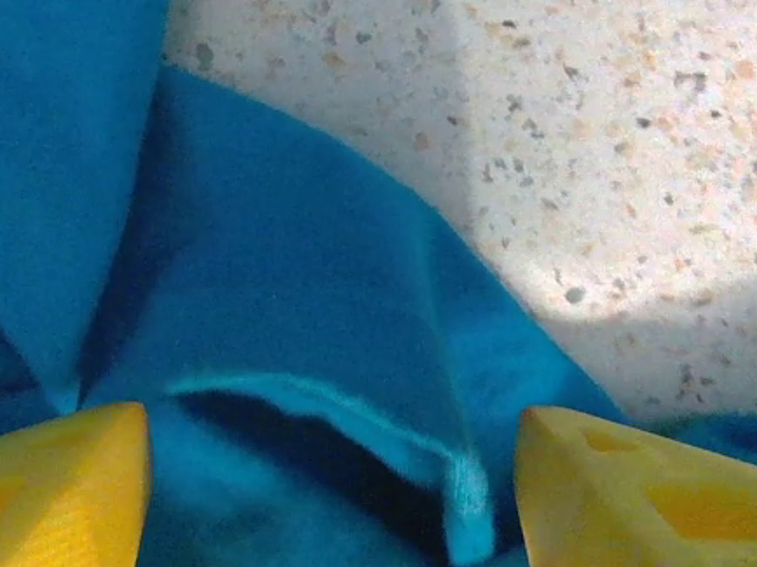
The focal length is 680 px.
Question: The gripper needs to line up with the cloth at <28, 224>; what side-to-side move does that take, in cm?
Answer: Something like 4.7 cm to the left.

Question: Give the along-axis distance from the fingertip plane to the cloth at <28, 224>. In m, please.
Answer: About 0.023 m, forward only.

